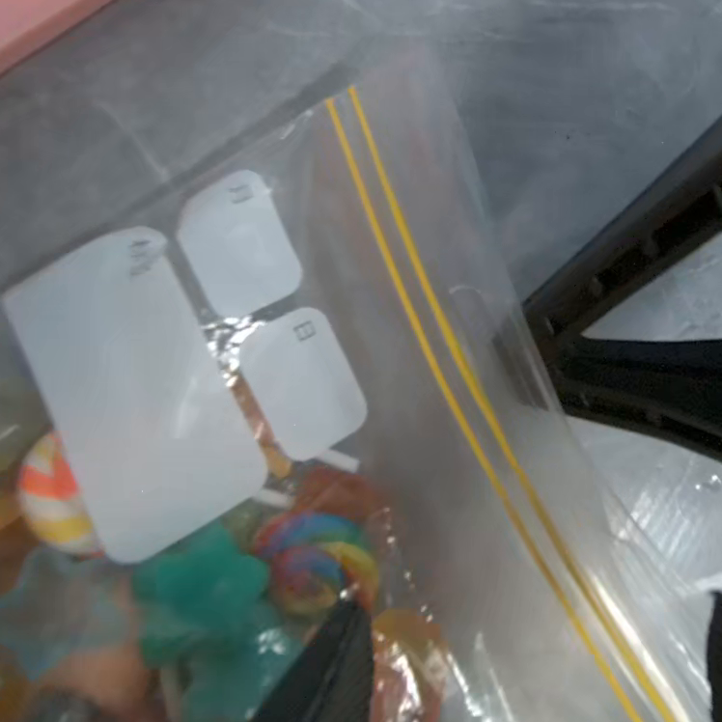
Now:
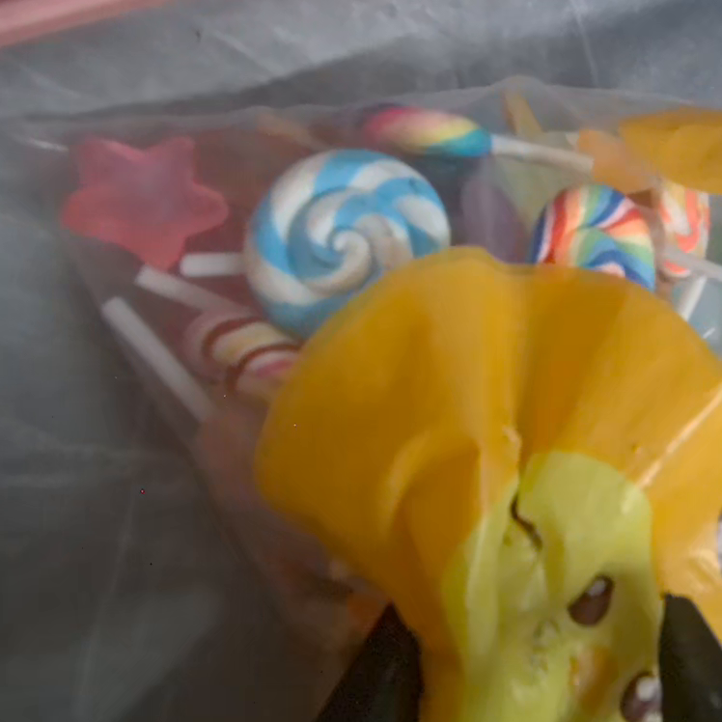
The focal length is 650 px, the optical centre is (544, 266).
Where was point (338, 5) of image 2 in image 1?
out of view
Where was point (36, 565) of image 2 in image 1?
out of view
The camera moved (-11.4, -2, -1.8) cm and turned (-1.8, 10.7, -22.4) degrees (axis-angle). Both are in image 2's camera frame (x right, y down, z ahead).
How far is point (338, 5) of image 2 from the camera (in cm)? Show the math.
In image 1: out of view, so can't triangulate
Estimated depth ≈ 11.8 cm
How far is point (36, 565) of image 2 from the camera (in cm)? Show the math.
In image 1: out of view, so can't triangulate
Estimated depth ≈ 8.6 cm
